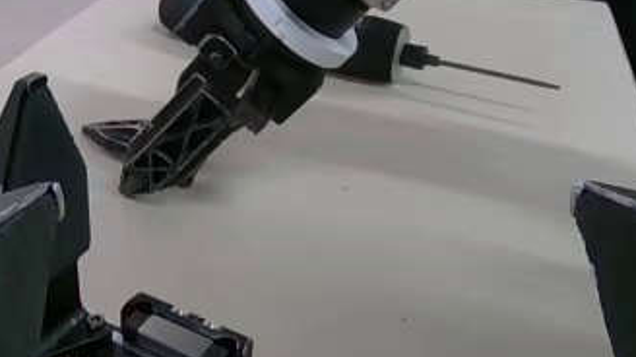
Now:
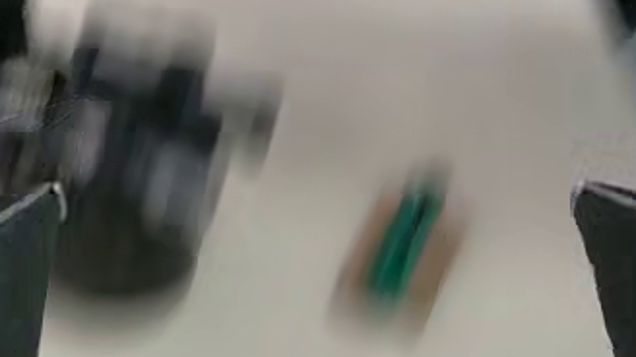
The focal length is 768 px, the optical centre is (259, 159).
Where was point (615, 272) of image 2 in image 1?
on the gripper
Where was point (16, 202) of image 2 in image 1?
on the gripper
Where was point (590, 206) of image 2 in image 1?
on the gripper
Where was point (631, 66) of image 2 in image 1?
out of view
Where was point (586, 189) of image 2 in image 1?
on the gripper
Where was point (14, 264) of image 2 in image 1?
on the gripper
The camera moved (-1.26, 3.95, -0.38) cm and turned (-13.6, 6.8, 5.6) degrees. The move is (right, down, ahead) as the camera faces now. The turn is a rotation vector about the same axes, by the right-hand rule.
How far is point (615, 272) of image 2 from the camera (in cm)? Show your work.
In image 1: it moves with the camera, so can't triangulate
Depth ≈ 9.0 cm
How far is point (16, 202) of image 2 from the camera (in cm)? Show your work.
In image 1: it moves with the camera, so can't triangulate
Depth ≈ 8.9 cm
